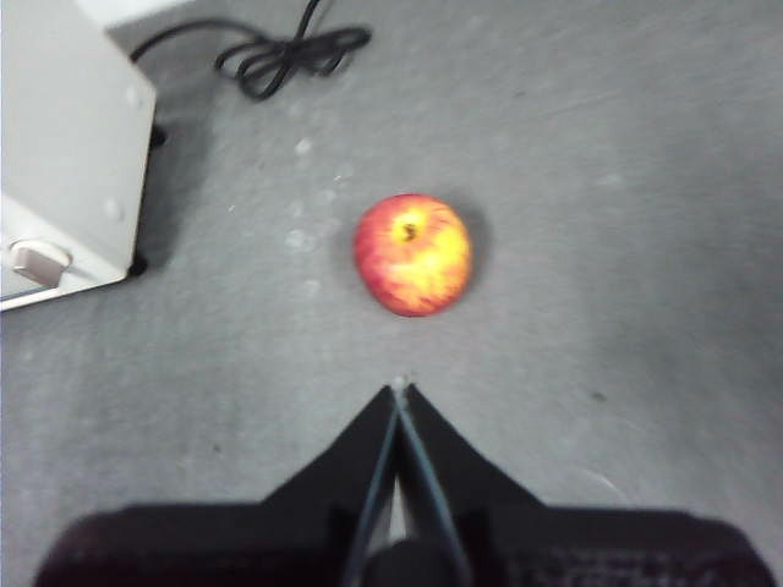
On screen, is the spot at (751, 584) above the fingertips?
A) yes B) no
B) no
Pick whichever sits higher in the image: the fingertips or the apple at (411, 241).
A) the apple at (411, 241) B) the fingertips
A) the apple at (411, 241)
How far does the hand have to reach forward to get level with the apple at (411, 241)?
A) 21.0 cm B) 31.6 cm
A) 21.0 cm
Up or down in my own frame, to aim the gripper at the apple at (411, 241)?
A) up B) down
B) down
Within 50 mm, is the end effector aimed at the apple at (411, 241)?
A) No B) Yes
B) Yes
